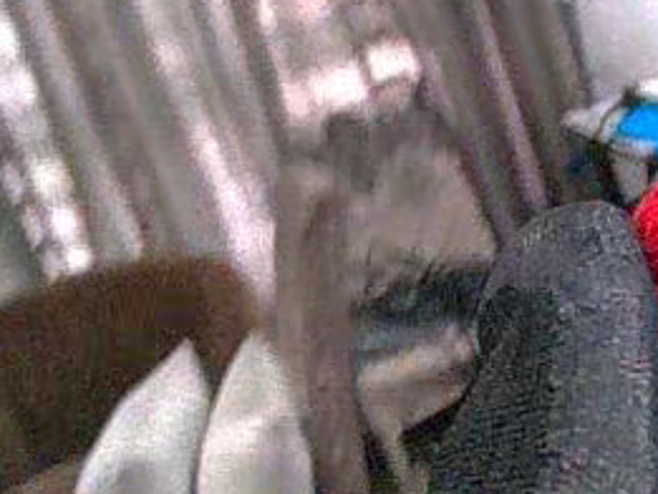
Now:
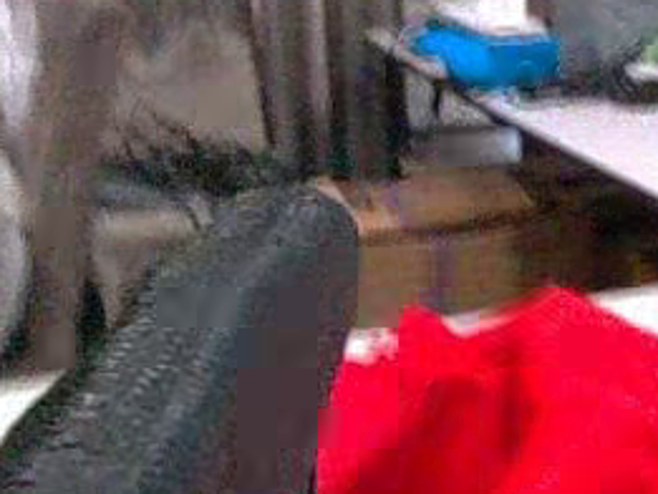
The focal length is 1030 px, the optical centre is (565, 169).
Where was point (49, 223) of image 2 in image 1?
[319, 401]
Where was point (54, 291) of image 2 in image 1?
[338, 471]
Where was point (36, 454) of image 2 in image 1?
on the gripper
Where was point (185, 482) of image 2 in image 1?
on the gripper
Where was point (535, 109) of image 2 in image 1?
out of view
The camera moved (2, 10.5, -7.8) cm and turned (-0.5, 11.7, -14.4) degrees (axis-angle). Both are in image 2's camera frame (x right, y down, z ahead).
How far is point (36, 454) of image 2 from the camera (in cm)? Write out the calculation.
In image 1: it moves with the camera, so can't triangulate
Estimated depth ≈ 6.0 cm
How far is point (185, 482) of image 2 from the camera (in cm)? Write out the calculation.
In image 1: it moves with the camera, so can't triangulate
Estimated depth ≈ 6.2 cm
